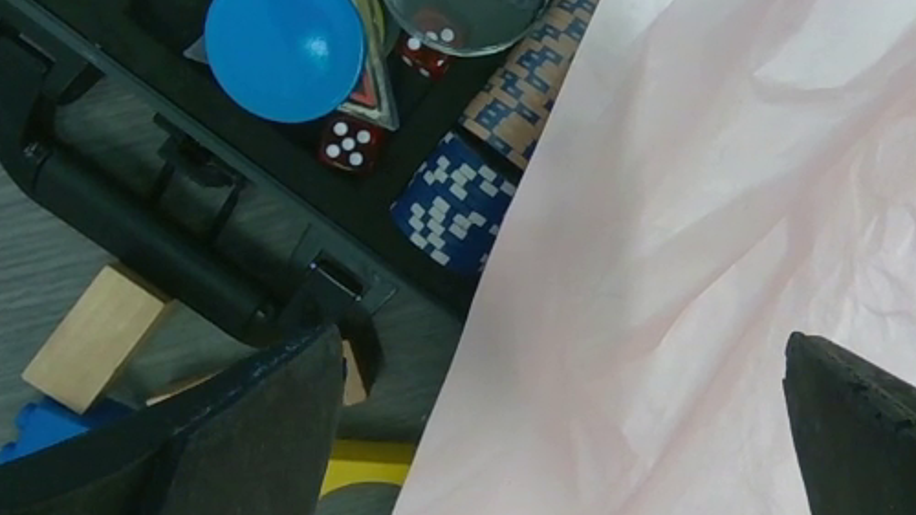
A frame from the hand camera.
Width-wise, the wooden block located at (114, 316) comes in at 2.6 centimeters.
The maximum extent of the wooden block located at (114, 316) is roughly 5.1 centimeters.
